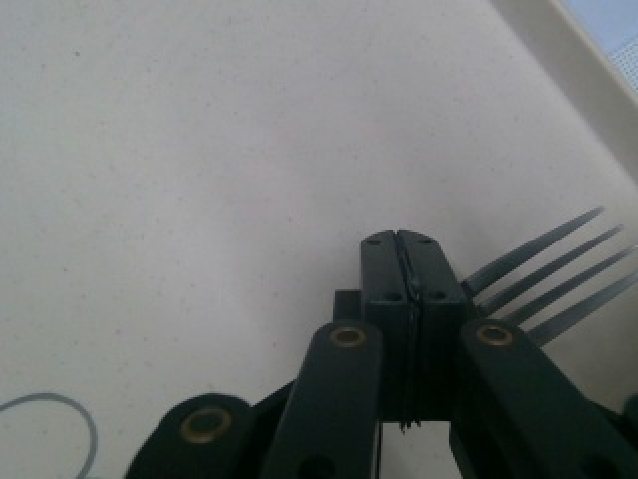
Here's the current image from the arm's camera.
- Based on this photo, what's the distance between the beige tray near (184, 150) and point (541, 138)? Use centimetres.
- Around 10.3 cm, point to point.
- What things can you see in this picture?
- A fork, a pale tray-like surface, a black gripper and a thin curved grey line
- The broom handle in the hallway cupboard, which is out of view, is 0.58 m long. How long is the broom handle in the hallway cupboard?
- 0.58 m
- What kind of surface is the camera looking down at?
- A pale, speckled surface with a raised edge
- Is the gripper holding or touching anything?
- Its jaws look closed with nothing visible between them, though it partly hides a fork, so contact with that can't be ruled out.
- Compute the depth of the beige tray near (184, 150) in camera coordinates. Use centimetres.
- Roughly 12.4 cm from the viewpoint.
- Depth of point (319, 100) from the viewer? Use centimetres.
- The depth is 12.7 cm.
